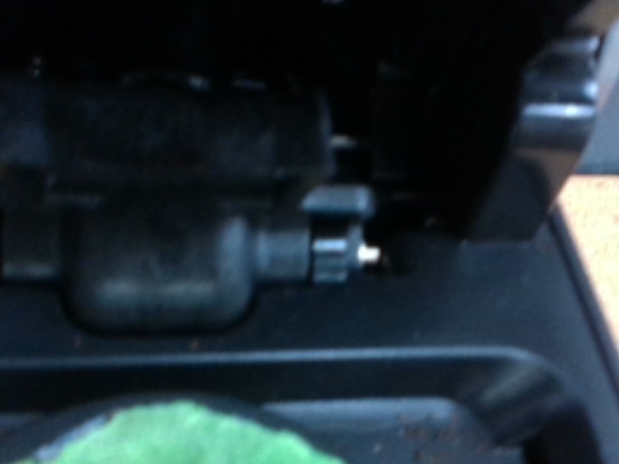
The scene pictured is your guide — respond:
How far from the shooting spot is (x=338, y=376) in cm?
9.3

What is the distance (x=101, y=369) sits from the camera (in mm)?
86

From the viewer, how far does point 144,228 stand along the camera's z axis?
8.7 cm

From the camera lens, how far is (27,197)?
88 millimetres

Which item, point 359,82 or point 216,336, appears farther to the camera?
point 359,82

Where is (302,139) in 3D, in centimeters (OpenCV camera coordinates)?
(-0.1, -0.9, 7.0)

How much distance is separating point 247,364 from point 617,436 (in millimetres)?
46

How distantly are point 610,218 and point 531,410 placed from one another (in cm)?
45.7

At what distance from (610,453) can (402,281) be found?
3.3 cm

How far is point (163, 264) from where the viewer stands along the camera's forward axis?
0.087 m

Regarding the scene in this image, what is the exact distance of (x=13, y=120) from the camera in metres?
0.064

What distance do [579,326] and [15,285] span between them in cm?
7.2

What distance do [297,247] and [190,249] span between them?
0.048 feet

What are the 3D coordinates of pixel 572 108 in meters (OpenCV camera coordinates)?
(0.031, -0.015, 0.088)

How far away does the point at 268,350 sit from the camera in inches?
3.52

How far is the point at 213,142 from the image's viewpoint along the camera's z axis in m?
0.068

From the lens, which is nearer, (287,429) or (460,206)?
(287,429)

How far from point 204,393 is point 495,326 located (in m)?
0.039

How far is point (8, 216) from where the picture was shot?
0.088 metres

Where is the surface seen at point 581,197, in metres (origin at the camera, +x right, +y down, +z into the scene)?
(0.195, -0.025, 0.522)
